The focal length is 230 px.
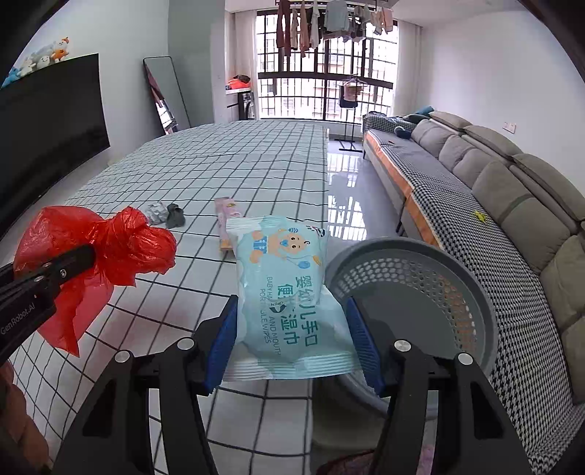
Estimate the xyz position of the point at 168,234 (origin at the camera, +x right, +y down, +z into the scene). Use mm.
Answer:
(-92, -10, 146)

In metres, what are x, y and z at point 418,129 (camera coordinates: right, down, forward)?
(1.441, -1.379, 2.041)

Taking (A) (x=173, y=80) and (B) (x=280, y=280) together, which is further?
(A) (x=173, y=80)

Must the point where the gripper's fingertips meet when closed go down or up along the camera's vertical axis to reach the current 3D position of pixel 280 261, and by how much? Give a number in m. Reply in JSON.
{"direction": "up", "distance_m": 0.029}

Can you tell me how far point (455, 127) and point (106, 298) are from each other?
2.559 m

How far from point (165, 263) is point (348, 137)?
383.3cm

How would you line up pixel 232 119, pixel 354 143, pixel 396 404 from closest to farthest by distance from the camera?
pixel 396 404, pixel 232 119, pixel 354 143

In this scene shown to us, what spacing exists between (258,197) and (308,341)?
30.6cm

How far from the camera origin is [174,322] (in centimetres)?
19.0

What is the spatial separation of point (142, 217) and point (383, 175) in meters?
1.941

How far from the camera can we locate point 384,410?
5.88 inches

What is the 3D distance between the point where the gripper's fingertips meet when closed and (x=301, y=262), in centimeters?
3.0

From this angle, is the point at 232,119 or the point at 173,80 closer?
the point at 173,80

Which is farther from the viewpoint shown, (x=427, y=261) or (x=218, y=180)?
(x=218, y=180)

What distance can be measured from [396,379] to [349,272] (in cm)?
26.5

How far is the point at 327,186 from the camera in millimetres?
400

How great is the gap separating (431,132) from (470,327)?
2.366 m

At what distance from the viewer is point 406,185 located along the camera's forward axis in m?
1.207

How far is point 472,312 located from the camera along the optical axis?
250 millimetres

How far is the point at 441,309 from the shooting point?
1.040 ft

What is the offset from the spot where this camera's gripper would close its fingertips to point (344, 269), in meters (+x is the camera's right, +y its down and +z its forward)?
(0.070, -0.007, 0.176)

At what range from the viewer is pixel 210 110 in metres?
1.921

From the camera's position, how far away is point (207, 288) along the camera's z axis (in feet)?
0.735

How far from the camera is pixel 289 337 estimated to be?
0.100m

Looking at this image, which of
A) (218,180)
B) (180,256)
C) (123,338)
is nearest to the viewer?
(123,338)

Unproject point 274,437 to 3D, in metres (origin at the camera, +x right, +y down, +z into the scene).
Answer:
(-0.014, 0.135, 0.118)

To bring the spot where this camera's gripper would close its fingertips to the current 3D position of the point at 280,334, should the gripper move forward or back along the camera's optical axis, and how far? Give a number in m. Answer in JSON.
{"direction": "back", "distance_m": 0.029}
